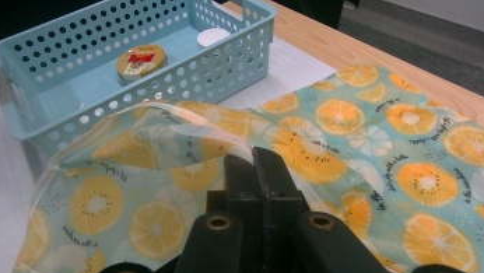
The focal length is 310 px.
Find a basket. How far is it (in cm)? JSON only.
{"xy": [62, 88], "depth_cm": 43.2}
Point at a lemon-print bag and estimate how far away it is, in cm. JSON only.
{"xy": [397, 167], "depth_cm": 28.0}
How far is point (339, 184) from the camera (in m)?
0.258
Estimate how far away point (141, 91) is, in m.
0.298
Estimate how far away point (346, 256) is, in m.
0.060
